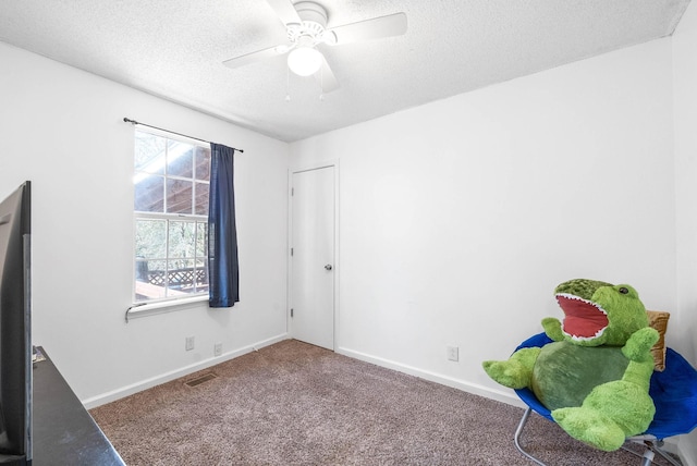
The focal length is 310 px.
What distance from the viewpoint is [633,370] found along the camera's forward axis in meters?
1.42

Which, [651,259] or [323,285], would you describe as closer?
[651,259]

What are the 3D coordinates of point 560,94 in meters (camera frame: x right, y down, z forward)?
(1.45, -0.95, 2.12)

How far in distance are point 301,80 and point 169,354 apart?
2497 millimetres

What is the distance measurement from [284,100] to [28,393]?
2555 millimetres

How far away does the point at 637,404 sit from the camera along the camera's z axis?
1278mm

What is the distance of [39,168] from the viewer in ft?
6.63

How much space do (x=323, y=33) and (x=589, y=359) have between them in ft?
7.03

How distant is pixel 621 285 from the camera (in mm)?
1578

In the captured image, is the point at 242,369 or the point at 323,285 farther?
the point at 323,285

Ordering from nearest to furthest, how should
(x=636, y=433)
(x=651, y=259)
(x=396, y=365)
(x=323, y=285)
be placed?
(x=636, y=433) < (x=651, y=259) < (x=396, y=365) < (x=323, y=285)

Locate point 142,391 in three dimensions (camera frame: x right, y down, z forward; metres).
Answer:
(-1.63, 1.25, 2.46)

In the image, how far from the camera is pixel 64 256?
212 cm

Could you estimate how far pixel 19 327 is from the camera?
484mm

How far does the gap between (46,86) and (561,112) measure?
3.44 m

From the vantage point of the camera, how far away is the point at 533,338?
1.99 m

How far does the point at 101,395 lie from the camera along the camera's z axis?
7.41ft

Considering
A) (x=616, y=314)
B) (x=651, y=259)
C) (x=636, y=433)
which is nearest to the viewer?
(x=636, y=433)

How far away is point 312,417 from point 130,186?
2205 mm

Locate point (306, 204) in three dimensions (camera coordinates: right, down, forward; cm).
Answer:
(-49, -33, 361)

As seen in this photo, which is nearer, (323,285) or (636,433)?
(636,433)

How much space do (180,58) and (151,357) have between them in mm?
2281

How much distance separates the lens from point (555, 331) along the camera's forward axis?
6.02ft
